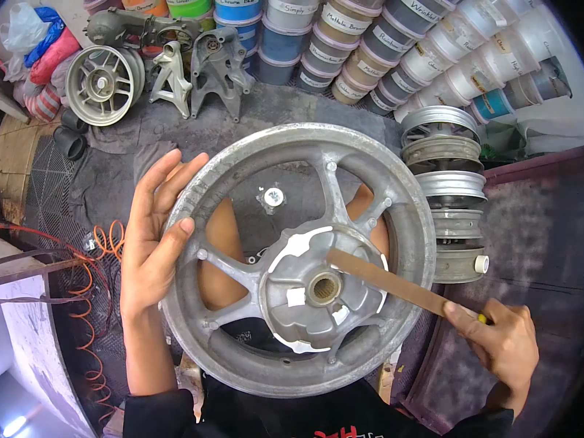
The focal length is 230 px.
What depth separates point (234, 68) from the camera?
1.881ft

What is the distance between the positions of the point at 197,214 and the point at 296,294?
0.434 ft

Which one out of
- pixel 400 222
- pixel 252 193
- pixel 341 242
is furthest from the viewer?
pixel 252 193

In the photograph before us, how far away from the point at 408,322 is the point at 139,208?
0.365 metres

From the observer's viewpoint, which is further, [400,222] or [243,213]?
[243,213]

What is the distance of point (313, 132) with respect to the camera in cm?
22.3

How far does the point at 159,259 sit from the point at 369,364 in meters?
0.311

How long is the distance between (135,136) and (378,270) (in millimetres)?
922

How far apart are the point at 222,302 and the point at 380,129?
3.036 feet

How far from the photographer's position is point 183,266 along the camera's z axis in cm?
22.0

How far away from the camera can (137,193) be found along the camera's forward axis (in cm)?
15.6

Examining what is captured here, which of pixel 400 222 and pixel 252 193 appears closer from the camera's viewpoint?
pixel 400 222

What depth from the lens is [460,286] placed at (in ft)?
2.474

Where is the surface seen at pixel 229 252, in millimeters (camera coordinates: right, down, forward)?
(-100, 54, 345)

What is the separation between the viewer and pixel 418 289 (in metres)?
0.193

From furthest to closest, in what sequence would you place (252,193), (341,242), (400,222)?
1. (252,193)
2. (400,222)
3. (341,242)

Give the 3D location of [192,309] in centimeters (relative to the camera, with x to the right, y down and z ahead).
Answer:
(-11.6, 10.8, 23.1)

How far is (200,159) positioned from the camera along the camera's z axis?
0.639 ft

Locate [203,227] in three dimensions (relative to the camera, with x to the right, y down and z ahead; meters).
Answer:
(-0.101, 0.010, 0.242)

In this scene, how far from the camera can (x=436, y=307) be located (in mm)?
183

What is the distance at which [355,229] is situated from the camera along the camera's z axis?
0.775 feet

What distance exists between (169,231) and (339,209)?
0.175 metres
